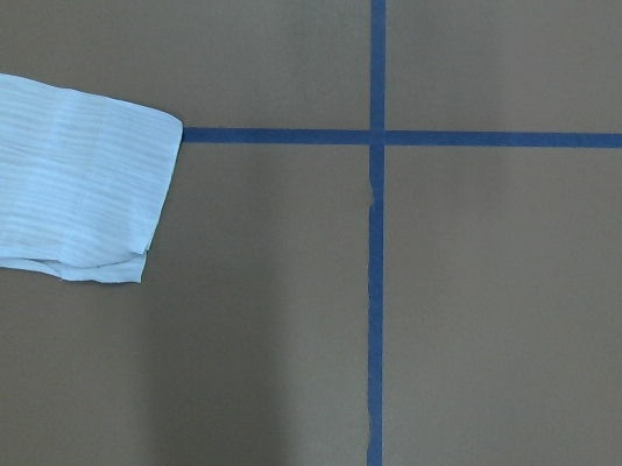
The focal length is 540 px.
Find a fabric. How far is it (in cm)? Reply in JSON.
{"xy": [86, 160], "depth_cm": 34.9}
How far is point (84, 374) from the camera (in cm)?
34.8
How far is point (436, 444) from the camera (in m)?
0.357
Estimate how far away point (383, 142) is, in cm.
35.9
